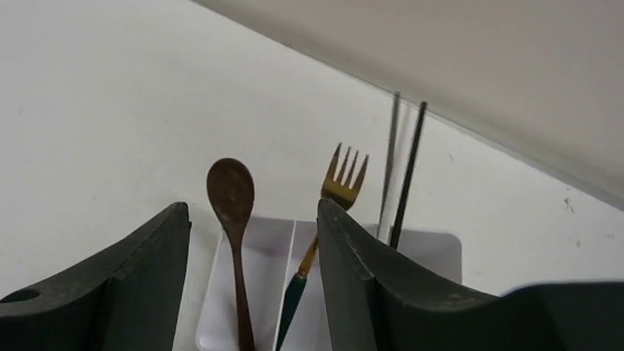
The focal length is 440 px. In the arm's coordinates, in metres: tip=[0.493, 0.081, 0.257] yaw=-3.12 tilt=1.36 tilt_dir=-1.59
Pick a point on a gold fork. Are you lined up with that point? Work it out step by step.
Gold fork: pixel (339, 189)
Where the gripper would land if lowered vertically: (208, 309)
Error right in the picture ~ 0.116 m
Error up in the picture ~ 0.109 m
Picture right, in the arm's axes = (cos(yaw), sin(yaw)) = (cos(-3.12), sin(-3.12)) = (-1.000, -0.022)
Picture up, in the arm's axes = (-sin(yaw), cos(yaw)) = (0.022, -1.000)
Move = error right * picture right + error up * picture up = 0.116 * (-1.000, -0.022) + 0.109 * (0.022, -1.000) = (-0.114, -0.112) m
Goal = tip + move = (0.493, 0.081) + (-0.114, -0.112) = (0.379, -0.031) m
Length of the move = sqrt((-0.114)**2 + (-0.112)**2) = 0.160 m
Lined up (within 0.02 m)? 0.160 >= 0.02, so no
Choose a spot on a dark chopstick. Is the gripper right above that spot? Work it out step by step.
Dark chopstick: pixel (404, 199)
Where the gripper would land if lowered vertically: (208, 309)
Error right in the picture ~ 0.181 m
Error up in the picture ~ 0.103 m
Picture right, in the arm's axes = (cos(yaw), sin(yaw)) = (cos(-3.12), sin(-3.12)) = (-1.000, -0.022)
Picture up, in the arm's axes = (-sin(yaw), cos(yaw)) = (0.022, -1.000)
Move = error right * picture right + error up * picture up = 0.181 * (-1.000, -0.022) + 0.103 * (0.022, -1.000) = (-0.179, -0.107) m
Goal = tip + move = (0.493, 0.081) + (-0.179, -0.107) = (0.314, -0.026) m
Length of the move = sqrt((-0.179)**2 + (-0.107)**2) = 0.209 m
Lined up (within 0.02 m)? 0.209 >= 0.02, so no
